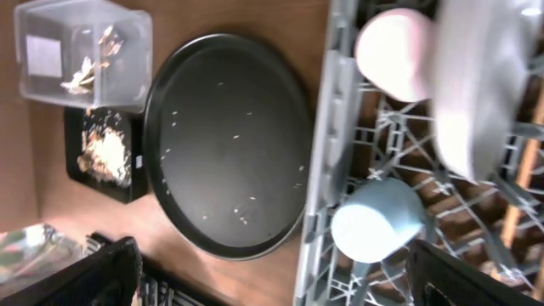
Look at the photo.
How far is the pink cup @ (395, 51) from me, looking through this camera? around 21.5 centimetres
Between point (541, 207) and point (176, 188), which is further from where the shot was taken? point (176, 188)
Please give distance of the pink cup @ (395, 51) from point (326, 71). around 6.0 centimetres
